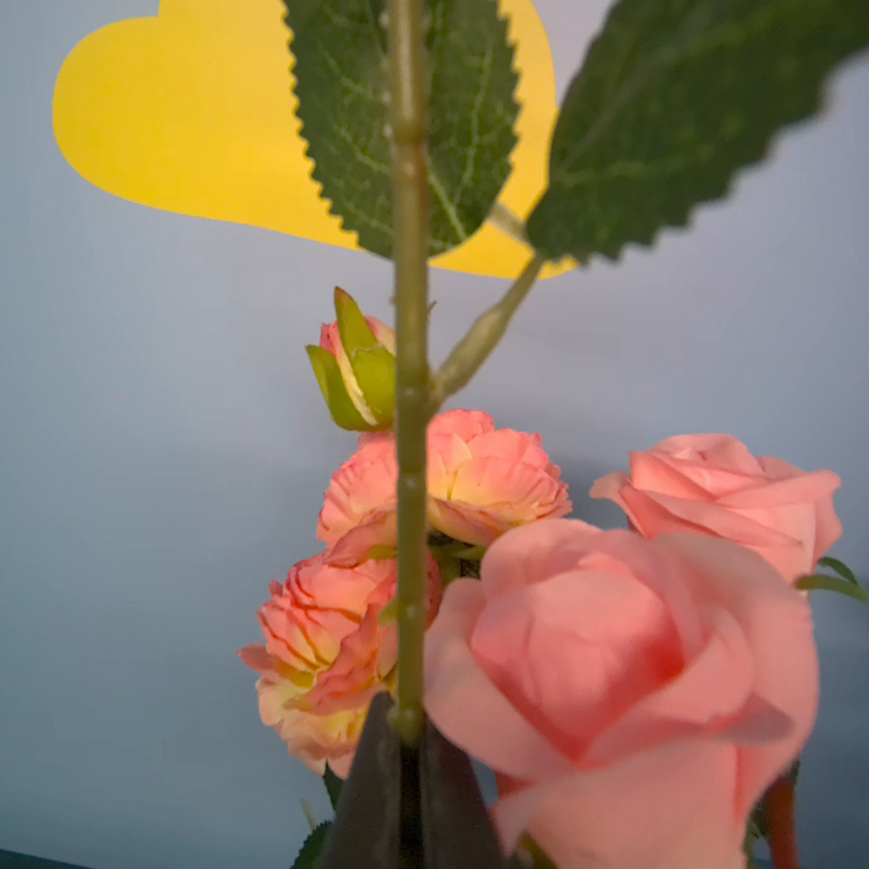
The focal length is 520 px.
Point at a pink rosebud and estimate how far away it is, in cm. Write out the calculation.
Location: (698, 485)
Opposite edges: (630, 468), (841, 534)
Span in pixels = sqrt((841 - 630)^2 + (534 - 468)^2) = 221 px
Actual span ≈ 5.4 cm
Depth = focal length * actual span / span in pixels = 520 * 5.4 / 221 = 12.7 cm
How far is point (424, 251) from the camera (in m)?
0.07
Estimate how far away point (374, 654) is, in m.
0.13
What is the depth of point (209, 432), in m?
0.27
